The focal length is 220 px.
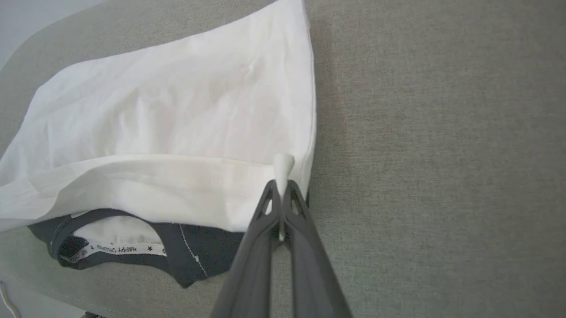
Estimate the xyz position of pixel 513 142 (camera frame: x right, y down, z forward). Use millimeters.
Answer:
(148, -10, 132)

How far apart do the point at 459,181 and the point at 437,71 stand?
84mm

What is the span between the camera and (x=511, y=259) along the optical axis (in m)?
0.118

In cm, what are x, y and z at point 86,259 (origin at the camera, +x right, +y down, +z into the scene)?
(-17.9, 9.3, 19.3)

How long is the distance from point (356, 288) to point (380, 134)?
0.338 ft

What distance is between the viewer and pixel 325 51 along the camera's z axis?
0.188 m

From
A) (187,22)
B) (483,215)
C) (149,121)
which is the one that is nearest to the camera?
(483,215)

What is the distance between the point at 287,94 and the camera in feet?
0.484

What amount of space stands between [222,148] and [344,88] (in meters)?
0.104

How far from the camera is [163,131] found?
15.7 centimetres

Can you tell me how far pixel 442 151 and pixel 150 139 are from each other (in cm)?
20.1

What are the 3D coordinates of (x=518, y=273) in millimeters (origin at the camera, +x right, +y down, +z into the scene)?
(135, 66, 115)

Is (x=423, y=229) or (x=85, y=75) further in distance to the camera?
(x=85, y=75)

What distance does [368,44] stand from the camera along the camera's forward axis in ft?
0.594

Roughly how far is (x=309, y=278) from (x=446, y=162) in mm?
130

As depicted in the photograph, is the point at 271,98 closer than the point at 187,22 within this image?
Yes

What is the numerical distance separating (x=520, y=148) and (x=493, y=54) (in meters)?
0.077

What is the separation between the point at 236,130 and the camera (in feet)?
0.487

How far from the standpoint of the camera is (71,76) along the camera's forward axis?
23.1 cm

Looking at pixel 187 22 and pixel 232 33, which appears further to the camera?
pixel 187 22

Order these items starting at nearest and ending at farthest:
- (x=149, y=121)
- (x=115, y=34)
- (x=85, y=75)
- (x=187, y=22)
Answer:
(x=149, y=121) → (x=85, y=75) → (x=187, y=22) → (x=115, y=34)

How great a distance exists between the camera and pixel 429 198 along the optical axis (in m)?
0.136

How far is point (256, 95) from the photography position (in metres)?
0.155
